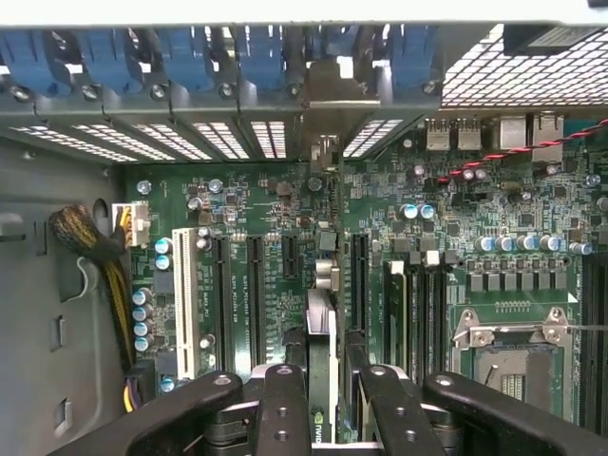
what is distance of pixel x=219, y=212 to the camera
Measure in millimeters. 221mm
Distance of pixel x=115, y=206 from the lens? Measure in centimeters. 19.6cm
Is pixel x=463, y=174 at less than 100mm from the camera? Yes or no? no
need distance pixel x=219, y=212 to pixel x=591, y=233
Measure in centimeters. 22.7cm
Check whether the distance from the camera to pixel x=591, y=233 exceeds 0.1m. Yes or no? yes
